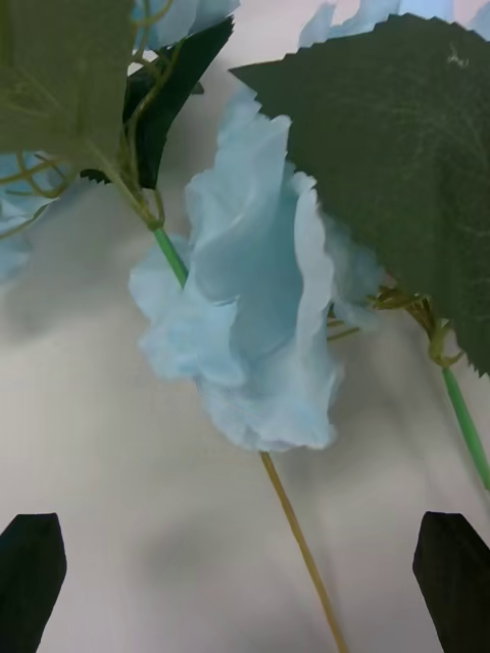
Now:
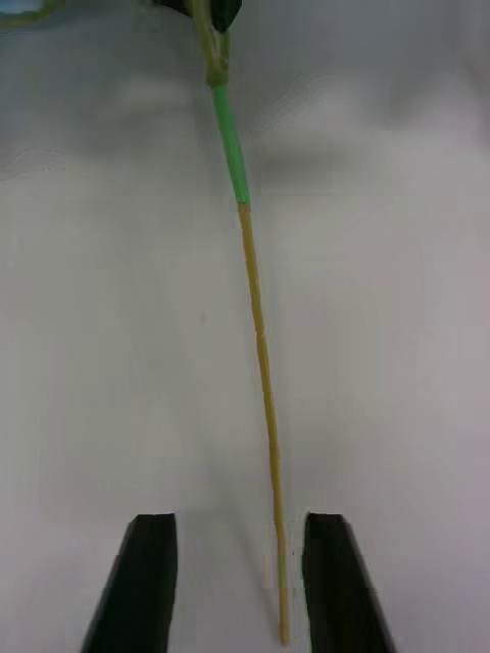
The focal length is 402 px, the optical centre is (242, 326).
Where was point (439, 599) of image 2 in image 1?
out of view
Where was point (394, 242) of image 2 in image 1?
out of view
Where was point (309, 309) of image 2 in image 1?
out of view
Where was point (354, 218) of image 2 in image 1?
out of view
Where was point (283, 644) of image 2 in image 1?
out of view
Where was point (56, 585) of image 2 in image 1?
out of view
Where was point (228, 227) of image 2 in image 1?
out of view
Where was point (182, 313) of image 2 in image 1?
out of view
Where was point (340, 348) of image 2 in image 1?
out of view
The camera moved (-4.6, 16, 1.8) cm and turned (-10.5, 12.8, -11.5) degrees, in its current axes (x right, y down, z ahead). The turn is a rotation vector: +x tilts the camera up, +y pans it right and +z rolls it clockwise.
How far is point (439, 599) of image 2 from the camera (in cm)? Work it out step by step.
Match in image 1: out of view, so can't triangulate
Depth ≈ 15.1 cm
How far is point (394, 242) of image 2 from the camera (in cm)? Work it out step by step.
Match in image 1: out of view, so can't triangulate
Depth ≈ 15.0 cm
